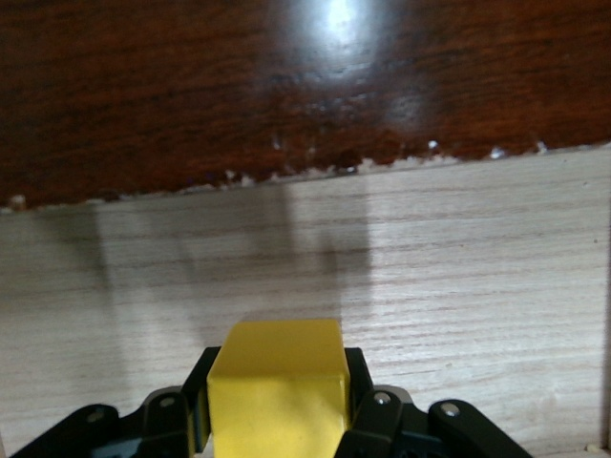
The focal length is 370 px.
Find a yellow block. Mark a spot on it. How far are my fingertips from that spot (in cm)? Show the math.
Where the fingertips would meet: pixel (283, 364), depth: about 16.4 cm
Yellow block: pixel (277, 386), depth: about 12.4 cm
Ahead = object depth - fingertip depth = 12.4 - 16.4 = -4.0 cm
Right of the fingertips: about 0.0 cm
Down from the fingertips: about -0.7 cm
Straight-line distance = sqrt(ahead^2 + right^2 + down^2) = sqrt((-4.0)^2 + 0.0^2 + (-0.7)^2) = 4.1 cm
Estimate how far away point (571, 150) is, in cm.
7.9
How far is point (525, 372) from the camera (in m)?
0.183
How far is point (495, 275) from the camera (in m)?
0.174
